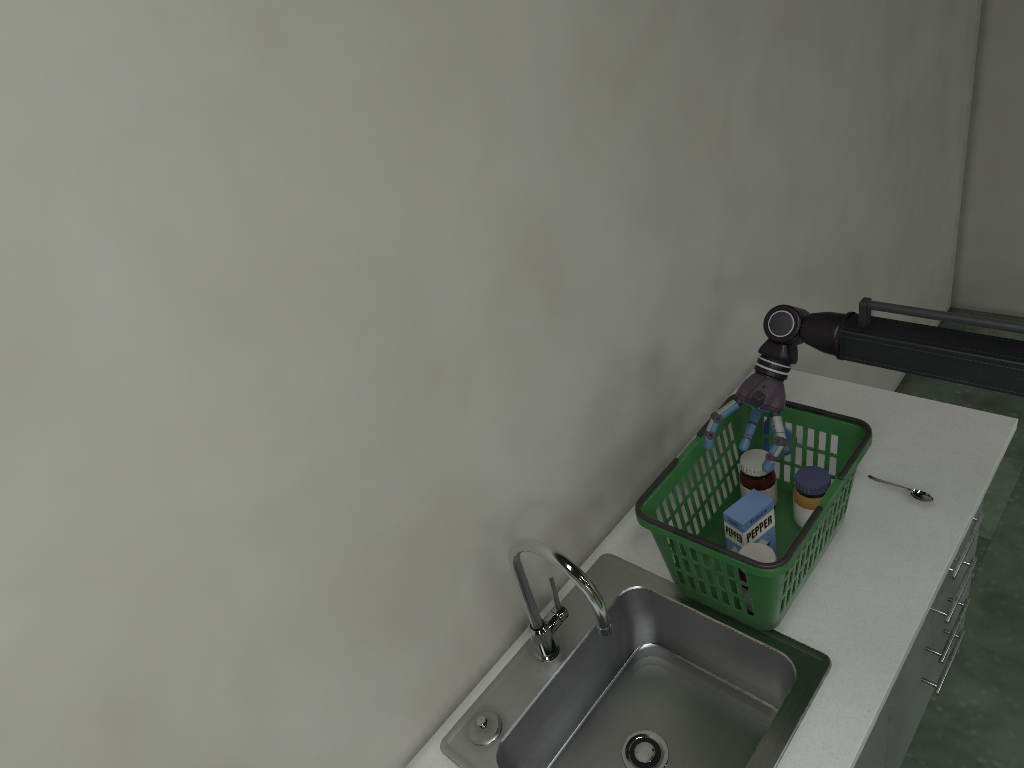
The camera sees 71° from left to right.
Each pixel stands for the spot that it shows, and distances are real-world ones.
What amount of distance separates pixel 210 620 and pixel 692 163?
4.158 feet

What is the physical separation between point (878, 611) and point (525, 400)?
0.762 metres

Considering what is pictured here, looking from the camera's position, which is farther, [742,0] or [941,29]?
[941,29]

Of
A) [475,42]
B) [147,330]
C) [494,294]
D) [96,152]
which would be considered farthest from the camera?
[494,294]

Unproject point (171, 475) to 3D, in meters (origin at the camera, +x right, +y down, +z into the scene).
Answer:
(-0.412, 0.111, 0.871)

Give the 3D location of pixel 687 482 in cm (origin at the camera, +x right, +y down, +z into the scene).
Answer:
(36.0, 20.2, 147.4)

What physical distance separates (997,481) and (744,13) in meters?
2.011

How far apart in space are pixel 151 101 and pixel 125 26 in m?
0.072

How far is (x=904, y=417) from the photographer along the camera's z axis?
172.1 centimetres

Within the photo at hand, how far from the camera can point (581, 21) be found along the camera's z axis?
1.206 meters

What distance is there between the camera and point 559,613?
1.423m

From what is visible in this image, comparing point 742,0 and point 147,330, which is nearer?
point 147,330

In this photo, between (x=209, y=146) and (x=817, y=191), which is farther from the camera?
(x=817, y=191)

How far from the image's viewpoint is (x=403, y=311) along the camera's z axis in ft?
3.516

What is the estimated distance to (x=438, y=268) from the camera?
1.102 meters

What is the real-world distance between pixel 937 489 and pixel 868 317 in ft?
1.903

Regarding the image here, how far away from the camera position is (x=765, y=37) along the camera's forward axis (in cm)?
165.6

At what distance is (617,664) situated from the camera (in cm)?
154.3

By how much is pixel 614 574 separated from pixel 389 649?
544mm

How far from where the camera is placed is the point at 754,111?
1697mm

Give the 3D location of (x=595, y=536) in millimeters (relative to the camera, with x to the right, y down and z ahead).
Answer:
(187, 342, 1612)

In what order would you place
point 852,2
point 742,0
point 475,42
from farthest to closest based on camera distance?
point 852,2, point 742,0, point 475,42

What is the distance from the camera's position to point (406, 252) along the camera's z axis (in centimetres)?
105.1
